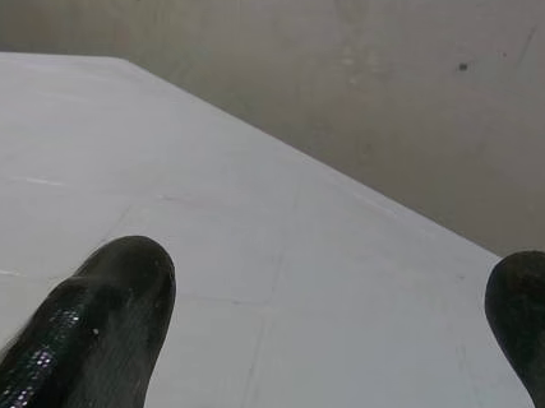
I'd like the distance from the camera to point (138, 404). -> About 0.086 metres
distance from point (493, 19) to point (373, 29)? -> About 0.144 metres
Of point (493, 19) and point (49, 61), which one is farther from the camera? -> Point (49, 61)
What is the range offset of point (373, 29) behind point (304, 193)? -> About 0.139 metres
